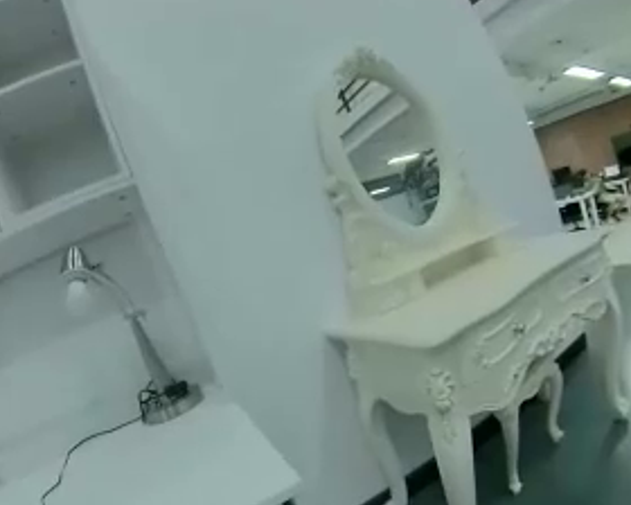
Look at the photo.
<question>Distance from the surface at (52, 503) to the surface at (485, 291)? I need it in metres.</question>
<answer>1.071 metres.</answer>
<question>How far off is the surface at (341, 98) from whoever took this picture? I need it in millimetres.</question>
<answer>1170 millimetres.</answer>
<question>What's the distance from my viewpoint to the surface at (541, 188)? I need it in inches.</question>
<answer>64.5 inches.</answer>
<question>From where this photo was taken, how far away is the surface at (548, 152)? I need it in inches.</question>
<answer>202.4 inches.</answer>
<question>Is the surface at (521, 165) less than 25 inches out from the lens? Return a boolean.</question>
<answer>False</answer>
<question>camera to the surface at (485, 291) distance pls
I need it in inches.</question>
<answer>33.4 inches.</answer>
